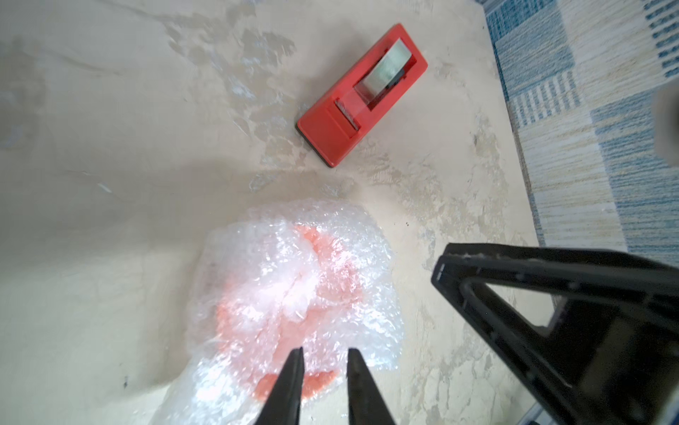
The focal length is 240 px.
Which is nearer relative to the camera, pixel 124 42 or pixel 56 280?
pixel 56 280

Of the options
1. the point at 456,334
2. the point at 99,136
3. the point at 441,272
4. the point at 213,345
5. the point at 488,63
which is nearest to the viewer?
the point at 441,272

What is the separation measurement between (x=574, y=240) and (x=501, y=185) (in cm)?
19.9

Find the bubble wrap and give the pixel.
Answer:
[352,302]

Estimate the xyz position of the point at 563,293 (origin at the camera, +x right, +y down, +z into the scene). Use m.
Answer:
(0.089, 0.031, 0.090)

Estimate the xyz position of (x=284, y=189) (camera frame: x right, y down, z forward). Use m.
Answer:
(-0.044, -0.016, 0.234)

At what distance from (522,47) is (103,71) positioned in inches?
26.78

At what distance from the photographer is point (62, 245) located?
15.9 cm

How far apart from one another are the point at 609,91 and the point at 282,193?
1.917 ft

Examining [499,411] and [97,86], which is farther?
[499,411]

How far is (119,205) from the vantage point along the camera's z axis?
175 millimetres

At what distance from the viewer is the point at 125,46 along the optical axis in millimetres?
185

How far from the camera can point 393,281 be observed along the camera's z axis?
0.936 ft

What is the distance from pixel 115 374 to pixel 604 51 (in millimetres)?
753

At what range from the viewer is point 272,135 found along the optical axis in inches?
9.21

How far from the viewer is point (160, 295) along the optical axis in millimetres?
180

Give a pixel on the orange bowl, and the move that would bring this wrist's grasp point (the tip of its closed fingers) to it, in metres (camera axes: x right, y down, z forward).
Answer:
(317, 241), offset (-0.009, -0.025, 0.090)

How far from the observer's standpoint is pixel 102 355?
16.2cm

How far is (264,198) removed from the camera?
224 mm
